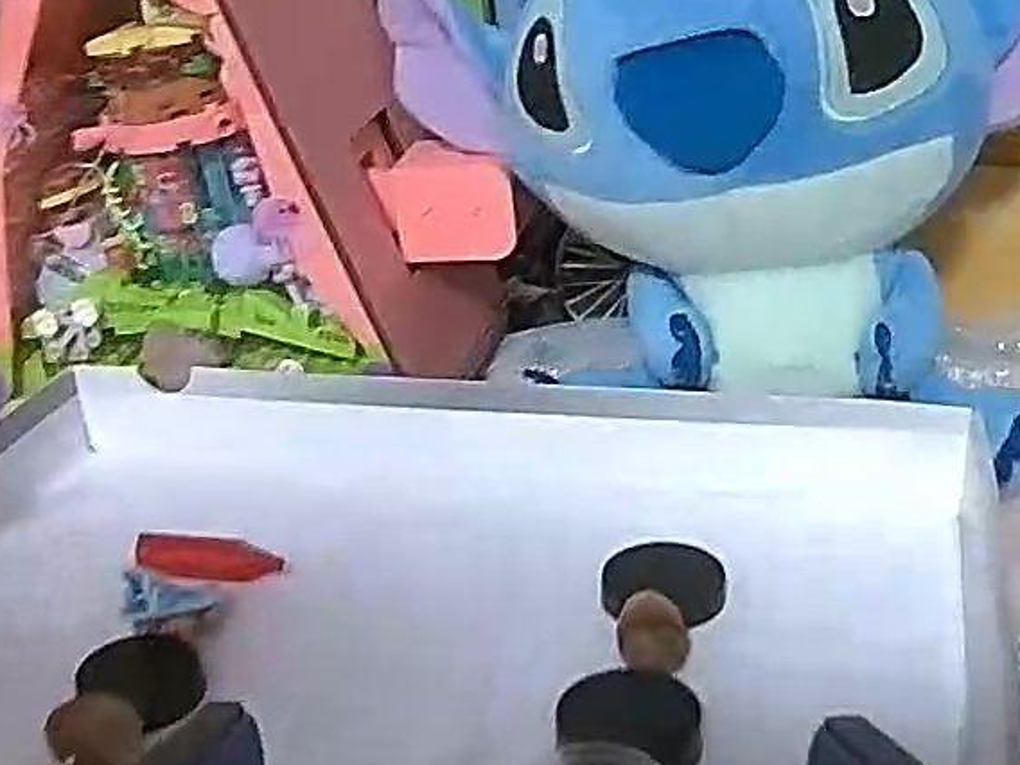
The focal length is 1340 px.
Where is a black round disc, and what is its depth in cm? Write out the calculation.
Pixel: (668, 566)
Edges: (602, 572), (726, 591)
Apparent size = √((726 − 602)² + (591 − 572)²) = 125 px
Physical size ≈ 3.3 cm
Distance = focal length × physical size ÷ apparent size = 1340 × 3.3 ÷ 125 = 35.4 cm
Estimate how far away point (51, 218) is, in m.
0.445
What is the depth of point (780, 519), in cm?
37.7
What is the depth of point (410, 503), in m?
0.398
